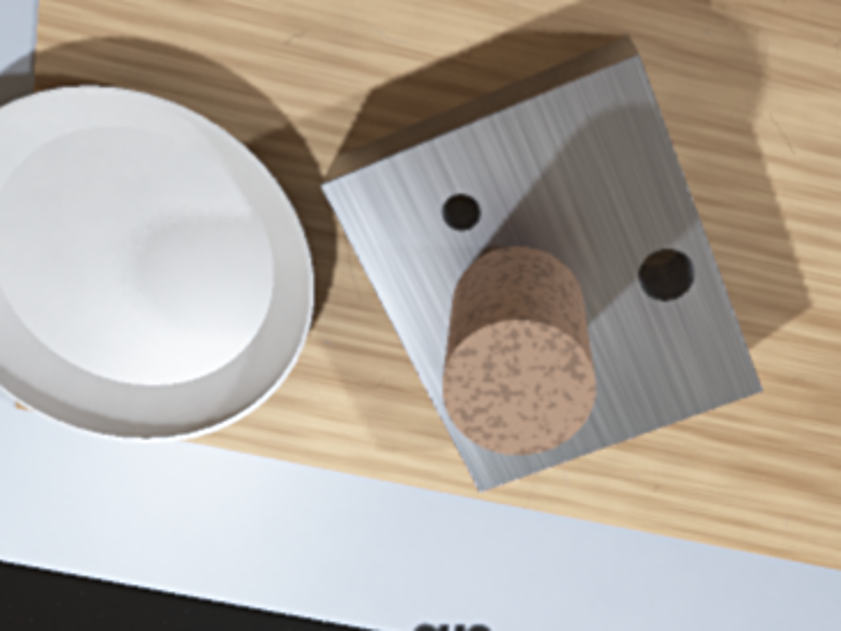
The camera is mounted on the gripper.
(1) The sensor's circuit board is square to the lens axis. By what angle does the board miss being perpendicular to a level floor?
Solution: 65°
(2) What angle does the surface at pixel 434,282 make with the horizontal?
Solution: 0°
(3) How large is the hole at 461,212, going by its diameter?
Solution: 1.5 centimetres
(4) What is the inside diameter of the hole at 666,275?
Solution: 2.2 centimetres
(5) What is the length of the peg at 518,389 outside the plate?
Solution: 6.5 centimetres
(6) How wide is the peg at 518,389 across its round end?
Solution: 5.1 centimetres
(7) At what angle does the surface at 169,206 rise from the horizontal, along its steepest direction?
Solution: 0°
